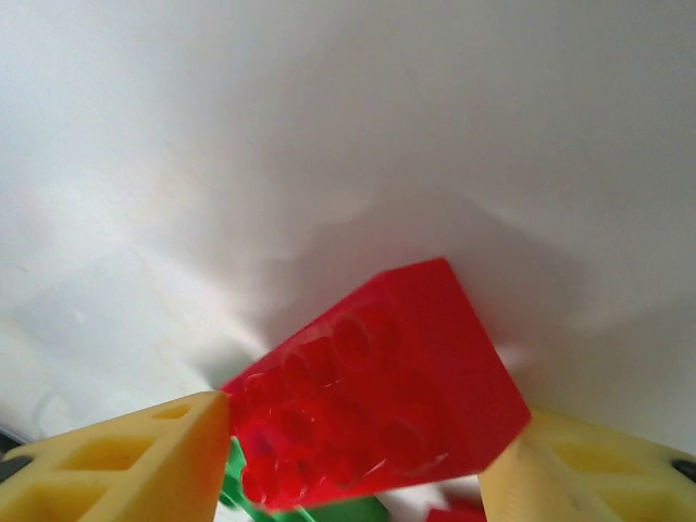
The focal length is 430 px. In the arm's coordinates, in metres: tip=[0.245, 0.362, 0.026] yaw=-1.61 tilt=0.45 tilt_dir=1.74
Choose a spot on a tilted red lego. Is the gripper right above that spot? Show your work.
Tilted red lego: pixel (381, 397)
Where the gripper would land: (352, 413)
Gap right in the image: about 0.010 m
Gap up in the image: about 0.023 m
Image right, in the arm's axes = (cos(yaw), sin(yaw)) = (cos(-1.61), sin(-1.61)) = (-0.039, -0.999)
Image up, in the arm's axes = (-sin(yaw), cos(yaw)) = (0.999, -0.039)
Move = gap right * image right + gap up * image up = 0.010 * (-0.039, -0.999) + 0.023 * (0.999, -0.039) = (0.023, -0.011) m
Target = tip + move = (0.245, 0.362) + (0.023, -0.011) = (0.268, 0.351) m
Length of the move = sqrt(0.023^2 + (-0.011)^2) = 0.025 m
Lined up (within 0.02 m)? 0.025 >= 0.02, so no
